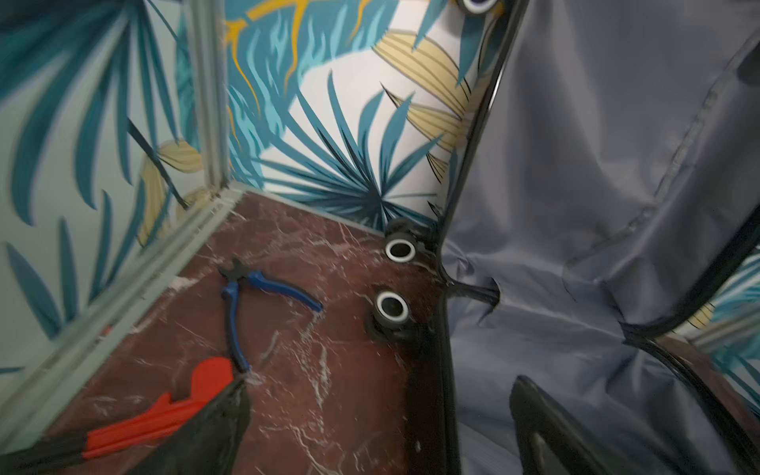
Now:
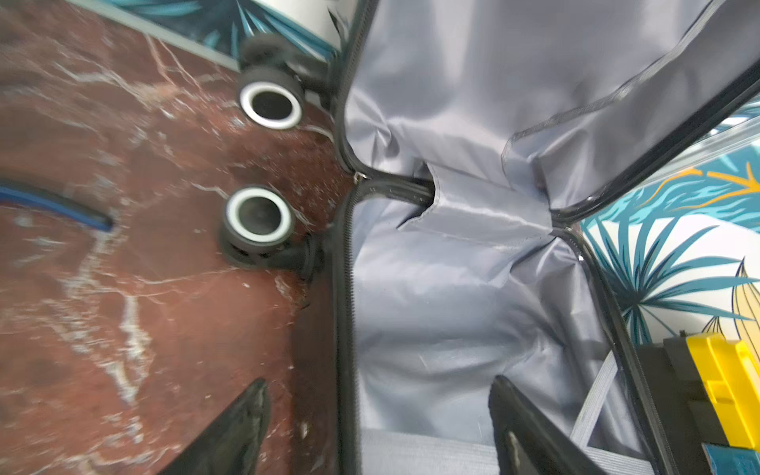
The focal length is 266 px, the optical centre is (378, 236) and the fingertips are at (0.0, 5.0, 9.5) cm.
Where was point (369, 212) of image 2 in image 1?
[456, 307]
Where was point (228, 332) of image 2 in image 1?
[368, 381]
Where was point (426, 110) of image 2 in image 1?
[491, 248]
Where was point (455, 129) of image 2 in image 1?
[515, 259]
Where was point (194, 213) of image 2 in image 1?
[354, 308]
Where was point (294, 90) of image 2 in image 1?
[412, 241]
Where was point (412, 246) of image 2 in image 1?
[493, 342]
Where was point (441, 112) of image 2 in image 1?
[501, 249]
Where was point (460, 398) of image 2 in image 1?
out of view
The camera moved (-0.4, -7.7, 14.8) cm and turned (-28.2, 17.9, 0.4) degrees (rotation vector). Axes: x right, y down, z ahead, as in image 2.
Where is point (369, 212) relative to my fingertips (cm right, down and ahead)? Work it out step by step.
Same point in image 1: (456, 307)
Lens distortion: small, but non-square pixels can throw off triangulation
Depth by eye ≈ 21.2 cm
Right of the camera = (x - centre x) × depth / focal length = (369 - 378) × 21.2 / 266 = -0.7 cm
Down from the camera = (y - centre y) × depth / focal length = (212 - 236) × 21.2 / 266 = -1.9 cm
Offset = (right, down, depth) - fingertips = (-0.7, -1.9, 21.2) - (0.0, 5.0, 9.5) = (-0.7, -6.9, 11.7) cm
Between the fingers? no
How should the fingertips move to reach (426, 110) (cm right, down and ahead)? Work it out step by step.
Same point in image 1: (491, 248)
Lens distortion: small
With the camera's turn undone = (491, 248) rotated by (28.2, -17.9, -0.4) degrees = (406, 112)
Shift in x = 406 - 426 = -20 px
Pixels from centre = 406 - 378 = 28 px
Depth = (focal length × move right - pixels from centre × move ahead) / shift = (266 × (-0.4) - 28 × 14.8) / (-20) = (-106.4 - 414.4) / (-20) = -520.8 / (-20) = 26.0 cm
Right of the camera ≈ 4.7 cm
Down from the camera ≈ -11.5 cm
Offset = (right, down, depth) - fingertips = (4.7, -11.5, 26.0) - (0.0, 5.0, 9.5) = (4.7, -16.5, 16.5) cm
Between the fingers? no
